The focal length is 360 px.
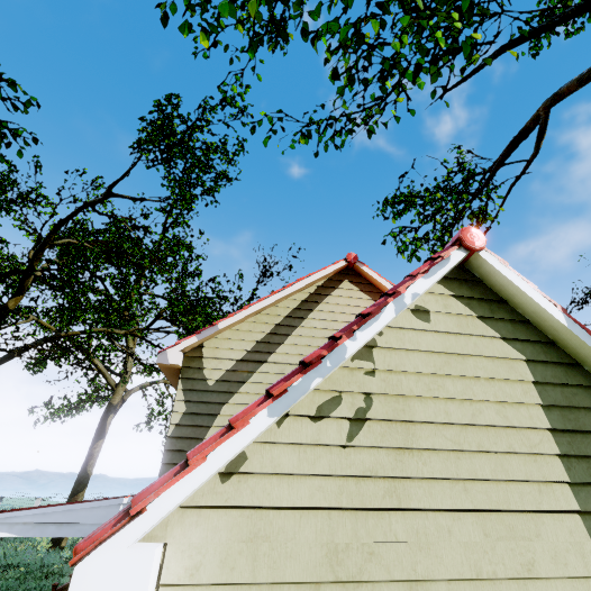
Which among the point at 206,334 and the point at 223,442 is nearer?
the point at 223,442

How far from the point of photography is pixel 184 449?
301 inches

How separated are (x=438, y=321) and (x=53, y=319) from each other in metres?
32.1

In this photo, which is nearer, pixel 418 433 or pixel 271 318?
pixel 418 433

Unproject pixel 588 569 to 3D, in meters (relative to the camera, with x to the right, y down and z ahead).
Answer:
(2.64, 2.47, 3.07)

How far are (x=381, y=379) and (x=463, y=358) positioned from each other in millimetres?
1025

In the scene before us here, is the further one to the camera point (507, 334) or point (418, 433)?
point (507, 334)

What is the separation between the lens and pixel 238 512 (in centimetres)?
301

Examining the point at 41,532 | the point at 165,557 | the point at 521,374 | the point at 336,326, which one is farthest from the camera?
the point at 336,326

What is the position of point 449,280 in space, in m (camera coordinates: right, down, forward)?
(1.94, -0.18, 4.37)

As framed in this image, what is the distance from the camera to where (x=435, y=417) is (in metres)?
3.55

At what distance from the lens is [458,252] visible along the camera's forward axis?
13.8ft

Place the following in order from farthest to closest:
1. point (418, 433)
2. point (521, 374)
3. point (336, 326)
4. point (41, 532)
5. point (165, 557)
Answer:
point (336, 326) → point (41, 532) → point (521, 374) → point (418, 433) → point (165, 557)

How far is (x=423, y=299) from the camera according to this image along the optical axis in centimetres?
419

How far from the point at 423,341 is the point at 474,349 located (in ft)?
2.04

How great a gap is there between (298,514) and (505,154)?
14.8m

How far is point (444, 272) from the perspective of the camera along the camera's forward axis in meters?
4.03

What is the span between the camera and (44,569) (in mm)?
17486

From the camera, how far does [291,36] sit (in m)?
13.2

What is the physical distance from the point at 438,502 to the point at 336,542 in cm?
100

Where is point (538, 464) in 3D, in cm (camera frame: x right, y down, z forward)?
(246, 171, 346)

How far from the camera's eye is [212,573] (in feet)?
9.16

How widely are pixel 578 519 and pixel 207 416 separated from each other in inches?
261
